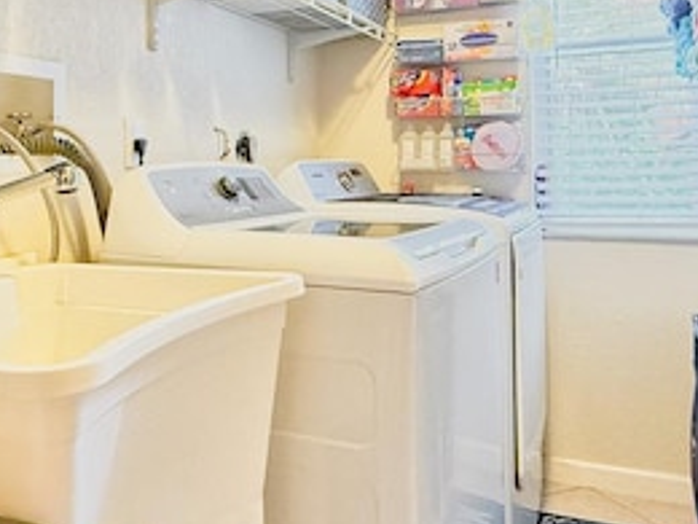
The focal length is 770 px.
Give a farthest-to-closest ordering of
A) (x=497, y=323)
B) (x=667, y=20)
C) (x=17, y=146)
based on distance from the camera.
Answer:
(x=667, y=20) → (x=497, y=323) → (x=17, y=146)

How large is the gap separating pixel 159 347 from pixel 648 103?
8.33ft

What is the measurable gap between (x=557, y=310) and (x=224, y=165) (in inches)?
65.9

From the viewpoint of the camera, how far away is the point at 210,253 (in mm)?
1632

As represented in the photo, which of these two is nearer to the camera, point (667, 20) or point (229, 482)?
point (229, 482)

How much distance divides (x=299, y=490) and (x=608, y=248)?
1944 mm

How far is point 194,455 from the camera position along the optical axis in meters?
1.21

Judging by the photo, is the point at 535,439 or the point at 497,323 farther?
the point at 535,439

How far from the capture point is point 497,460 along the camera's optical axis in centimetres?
217

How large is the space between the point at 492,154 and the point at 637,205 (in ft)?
1.88

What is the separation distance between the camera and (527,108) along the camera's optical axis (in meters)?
3.06

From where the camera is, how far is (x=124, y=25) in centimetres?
200

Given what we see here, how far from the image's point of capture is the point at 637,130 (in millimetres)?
3042

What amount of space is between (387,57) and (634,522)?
6.27 feet

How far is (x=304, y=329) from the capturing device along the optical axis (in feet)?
5.01

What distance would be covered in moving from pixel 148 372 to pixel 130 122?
1208mm

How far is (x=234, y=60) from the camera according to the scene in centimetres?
259

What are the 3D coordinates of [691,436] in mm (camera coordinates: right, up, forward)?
(1141, -553, 2920)

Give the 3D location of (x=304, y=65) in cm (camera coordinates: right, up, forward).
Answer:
(-19, 84, 317)

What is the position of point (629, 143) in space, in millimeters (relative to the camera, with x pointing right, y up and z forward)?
(1064, 475, 3051)

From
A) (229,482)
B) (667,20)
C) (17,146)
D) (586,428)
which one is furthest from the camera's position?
(586,428)

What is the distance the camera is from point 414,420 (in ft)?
4.87

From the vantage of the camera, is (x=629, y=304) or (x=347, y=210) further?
(x=629, y=304)
